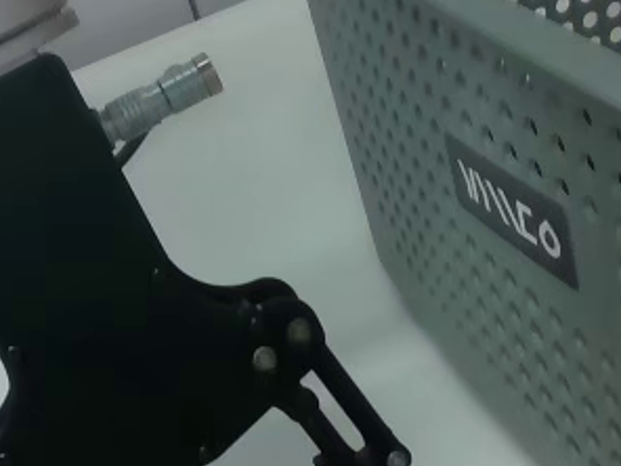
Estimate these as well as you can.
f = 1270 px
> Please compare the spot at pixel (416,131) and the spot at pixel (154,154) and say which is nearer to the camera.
the spot at pixel (416,131)
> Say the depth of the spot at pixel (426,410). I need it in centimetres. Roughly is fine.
40 cm
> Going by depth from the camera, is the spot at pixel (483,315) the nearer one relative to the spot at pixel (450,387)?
yes
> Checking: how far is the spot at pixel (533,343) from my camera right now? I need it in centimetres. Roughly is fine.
32 cm
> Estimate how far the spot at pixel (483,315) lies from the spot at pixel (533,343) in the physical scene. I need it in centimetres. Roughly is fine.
3 cm
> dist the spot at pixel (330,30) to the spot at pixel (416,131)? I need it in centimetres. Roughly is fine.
6 cm
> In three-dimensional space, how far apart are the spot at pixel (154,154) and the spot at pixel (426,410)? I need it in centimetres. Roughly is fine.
24 cm
